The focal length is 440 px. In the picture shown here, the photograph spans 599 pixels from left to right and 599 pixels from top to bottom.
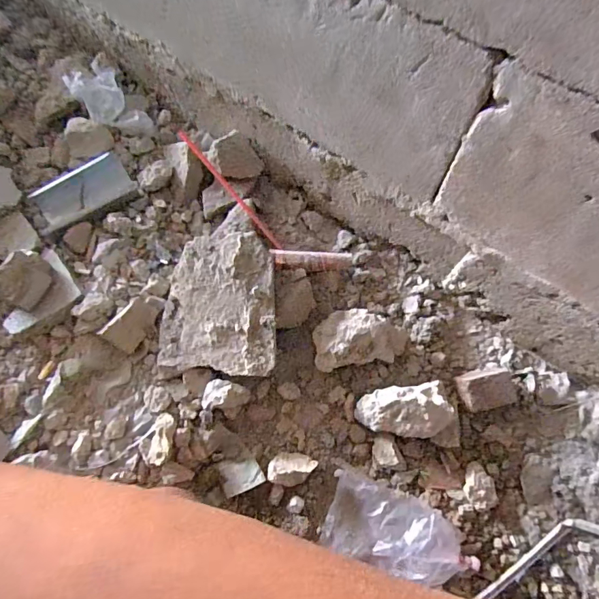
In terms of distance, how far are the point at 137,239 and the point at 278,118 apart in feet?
0.870

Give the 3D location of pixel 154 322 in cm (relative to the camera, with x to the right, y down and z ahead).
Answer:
(-19.5, 3.1, 59.3)

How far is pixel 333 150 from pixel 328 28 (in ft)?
0.500

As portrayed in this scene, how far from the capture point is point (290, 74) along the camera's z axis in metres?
0.495

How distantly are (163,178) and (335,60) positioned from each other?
13.27 inches

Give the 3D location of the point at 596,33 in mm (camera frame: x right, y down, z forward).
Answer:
(195, -175, 289)

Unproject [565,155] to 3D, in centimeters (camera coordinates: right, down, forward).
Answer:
(22.1, -11.9, 36.5)

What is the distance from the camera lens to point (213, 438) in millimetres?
560

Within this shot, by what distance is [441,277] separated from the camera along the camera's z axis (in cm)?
62.5

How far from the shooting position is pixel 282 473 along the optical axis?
0.543 meters

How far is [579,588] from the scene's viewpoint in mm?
508

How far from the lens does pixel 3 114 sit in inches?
26.10

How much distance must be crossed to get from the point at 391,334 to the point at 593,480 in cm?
30.7

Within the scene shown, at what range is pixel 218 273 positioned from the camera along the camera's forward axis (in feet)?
1.897

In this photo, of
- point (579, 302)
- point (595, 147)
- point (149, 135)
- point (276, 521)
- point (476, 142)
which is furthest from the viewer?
point (149, 135)

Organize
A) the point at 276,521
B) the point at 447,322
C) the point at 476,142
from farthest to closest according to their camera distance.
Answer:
the point at 447,322 → the point at 276,521 → the point at 476,142

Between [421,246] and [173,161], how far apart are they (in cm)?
38.9

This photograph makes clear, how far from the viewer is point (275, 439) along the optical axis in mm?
569

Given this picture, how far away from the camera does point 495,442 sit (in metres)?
0.569

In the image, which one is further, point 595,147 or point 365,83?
point 365,83

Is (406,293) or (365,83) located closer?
(365,83)

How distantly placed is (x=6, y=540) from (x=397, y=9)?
41.9 cm

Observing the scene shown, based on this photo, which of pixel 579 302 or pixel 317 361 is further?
pixel 317 361
